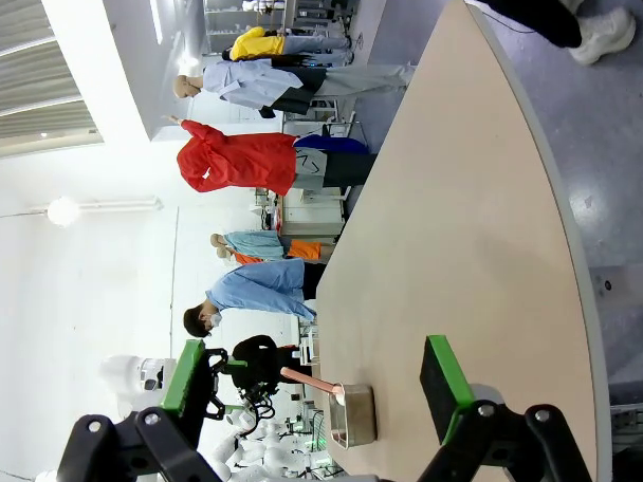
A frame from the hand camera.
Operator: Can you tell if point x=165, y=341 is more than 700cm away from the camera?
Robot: no
